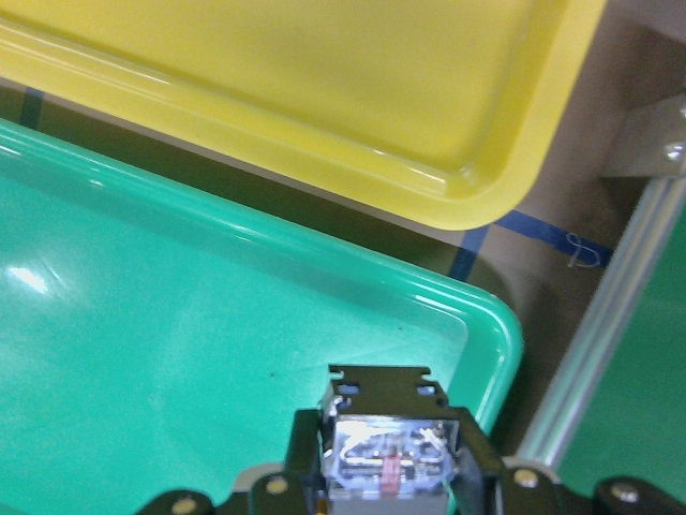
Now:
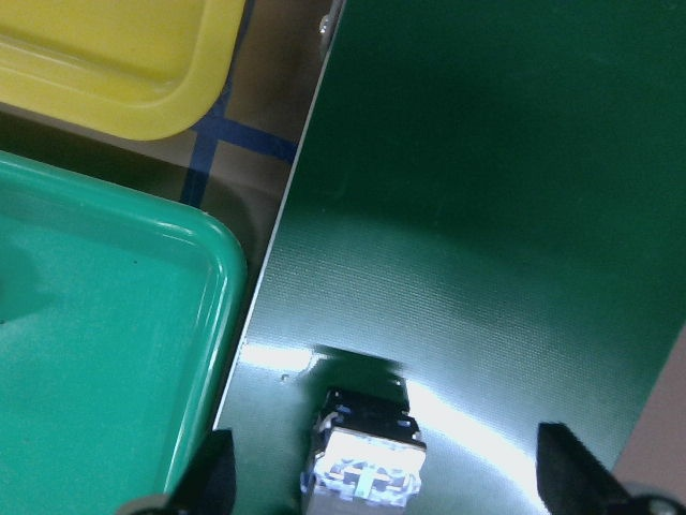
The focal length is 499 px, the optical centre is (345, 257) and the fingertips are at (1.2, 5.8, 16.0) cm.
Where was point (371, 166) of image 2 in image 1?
out of view
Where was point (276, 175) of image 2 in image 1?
[540, 257]
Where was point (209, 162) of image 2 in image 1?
[479, 243]
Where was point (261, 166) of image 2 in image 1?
[526, 248]
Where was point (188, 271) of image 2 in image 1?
[448, 341]
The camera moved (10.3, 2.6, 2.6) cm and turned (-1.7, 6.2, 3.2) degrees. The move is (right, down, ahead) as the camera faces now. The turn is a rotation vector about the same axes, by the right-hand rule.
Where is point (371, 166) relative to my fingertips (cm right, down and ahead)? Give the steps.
Match in image 1: out of view, so can't triangulate
Depth ~ 16.4 cm
Right of the camera = (x - centre x) * depth / focal length = (371 - 345) * 16.4 / 499 = 0.9 cm
Down from the camera = (y - centre y) * depth / focal length = (166 - 257) * 16.4 / 499 = -3.0 cm
Offset = (right, down, depth) - fingertips = (0.9, -3.0, 16.4) - (1.2, 5.8, 16.0) = (-0.3, -8.8, 0.4) cm
Would the fingertips close on that exact spot? no
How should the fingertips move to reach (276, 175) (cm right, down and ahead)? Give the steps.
Match in image 1: (540, 257)
Lens distortion: small
Corrected for the turn = (540, 257) rotated by (1.7, -6.2, -3.2) degrees = (480, 233)
Shift in x = 480 - 276 = 204 px
Pixels from centre = 480 - 345 = 135 px
Depth = (focal length * move right - pixels from centre * move ahead) / shift = (499 * 10.3 - 135 * 2.6) / 204 = (5139.7 - 351) / 204 = 4788.7 / 204 = 23.5 cm
Right of the camera = (x - centre x) * depth / focal length = (276 - 345) * 23.5 / 499 = -3.2 cm
Down from the camera = (y - centre y) * depth / focal length = (175 - 257) * 23.5 / 499 = -3.9 cm
Offset = (right, down, depth) - fingertips = (-3.2, -3.9, 23.5) - (1.2, 5.8, 16.0) = (-4.4, -9.7, 7.5) cm
Would the fingertips close on that exact spot? no
